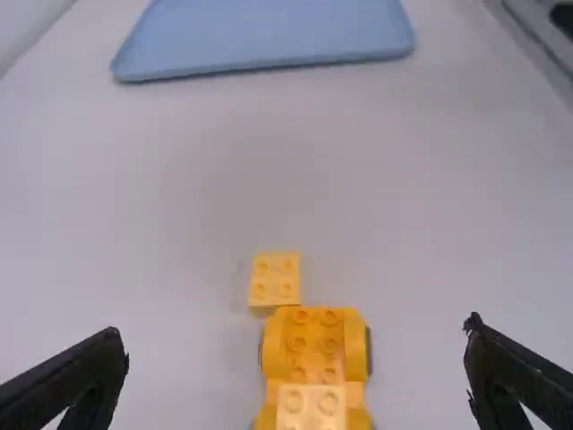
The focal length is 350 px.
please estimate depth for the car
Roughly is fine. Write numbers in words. one hundred ninety-two millimetres
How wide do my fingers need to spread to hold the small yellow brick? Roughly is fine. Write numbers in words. thirty-three millimetres
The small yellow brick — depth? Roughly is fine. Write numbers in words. two hundred twenty-seven millimetres
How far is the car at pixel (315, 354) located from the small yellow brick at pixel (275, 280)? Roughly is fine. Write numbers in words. fifty-four millimetres
